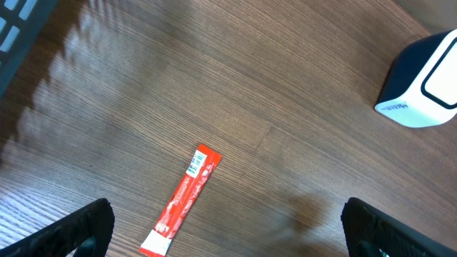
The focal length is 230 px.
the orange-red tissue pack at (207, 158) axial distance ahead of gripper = 19.4 cm.
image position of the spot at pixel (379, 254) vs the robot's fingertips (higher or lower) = Lower.
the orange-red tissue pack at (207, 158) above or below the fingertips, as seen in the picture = Above.
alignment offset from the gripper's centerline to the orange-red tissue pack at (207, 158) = Left 2.9 cm and down 10.1 cm.
